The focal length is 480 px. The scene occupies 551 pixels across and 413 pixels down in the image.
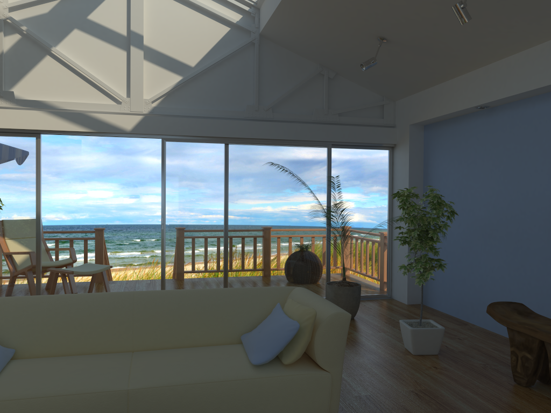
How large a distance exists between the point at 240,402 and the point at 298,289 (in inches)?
40.9

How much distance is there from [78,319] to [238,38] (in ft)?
12.8

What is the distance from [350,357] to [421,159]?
294 centimetres

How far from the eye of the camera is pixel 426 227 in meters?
4.02

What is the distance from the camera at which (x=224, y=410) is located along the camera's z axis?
2486 millimetres

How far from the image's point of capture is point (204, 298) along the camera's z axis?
3209mm

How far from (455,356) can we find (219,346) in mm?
2063

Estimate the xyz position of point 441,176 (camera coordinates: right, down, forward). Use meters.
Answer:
(1.92, -0.34, 5.51)

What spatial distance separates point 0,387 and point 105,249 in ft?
18.6

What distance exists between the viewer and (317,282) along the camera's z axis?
595 cm

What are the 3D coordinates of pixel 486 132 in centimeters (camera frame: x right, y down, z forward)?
(211, -74, 477)

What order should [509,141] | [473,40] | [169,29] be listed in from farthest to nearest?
[169,29], [509,141], [473,40]

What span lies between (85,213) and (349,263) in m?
7.59

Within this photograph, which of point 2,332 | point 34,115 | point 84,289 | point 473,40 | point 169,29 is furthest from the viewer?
point 84,289

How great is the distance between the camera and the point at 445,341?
4.33 m

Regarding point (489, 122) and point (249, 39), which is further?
point (249, 39)

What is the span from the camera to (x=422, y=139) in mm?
5862

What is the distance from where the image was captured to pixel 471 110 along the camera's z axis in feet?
15.9

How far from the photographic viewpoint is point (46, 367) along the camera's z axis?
8.49 ft

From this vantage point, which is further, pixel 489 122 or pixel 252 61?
pixel 252 61

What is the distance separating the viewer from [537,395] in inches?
124

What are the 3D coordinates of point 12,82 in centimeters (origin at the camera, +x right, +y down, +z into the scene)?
(-280, -133, 508)

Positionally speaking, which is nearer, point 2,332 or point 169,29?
point 2,332
